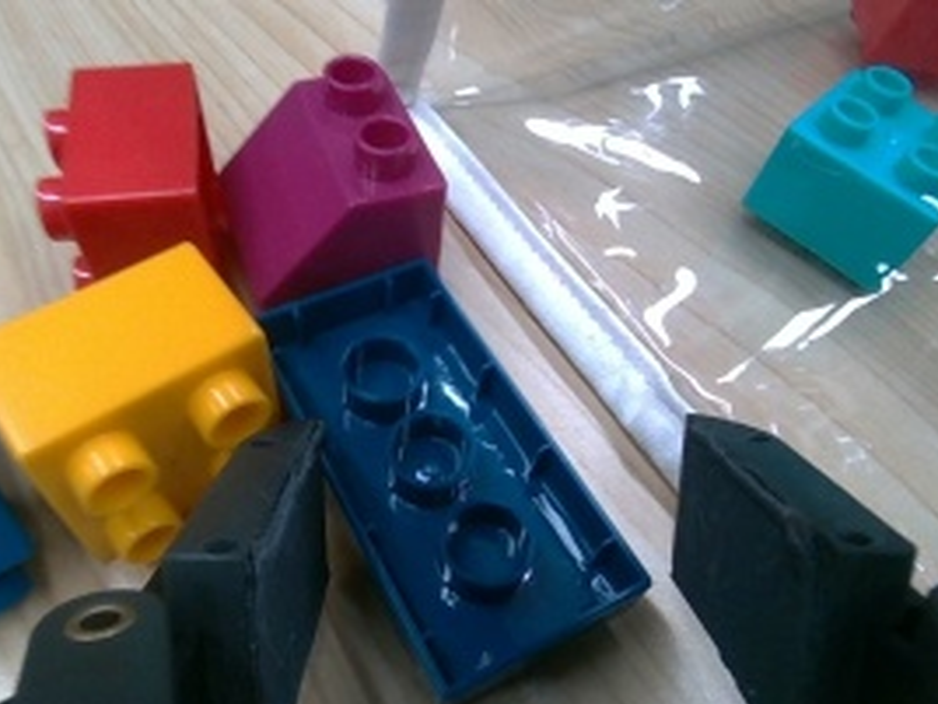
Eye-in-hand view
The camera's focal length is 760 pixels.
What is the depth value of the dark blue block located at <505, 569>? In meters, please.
Its depth is about 0.103 meters.
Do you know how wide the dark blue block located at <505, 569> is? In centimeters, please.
My estimate is 3.0 centimeters.
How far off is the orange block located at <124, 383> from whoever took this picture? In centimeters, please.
Roughly 8.9 centimeters from the viewpoint.
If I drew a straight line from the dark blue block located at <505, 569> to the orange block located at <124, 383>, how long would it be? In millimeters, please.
About 54 millimeters, straight-line.
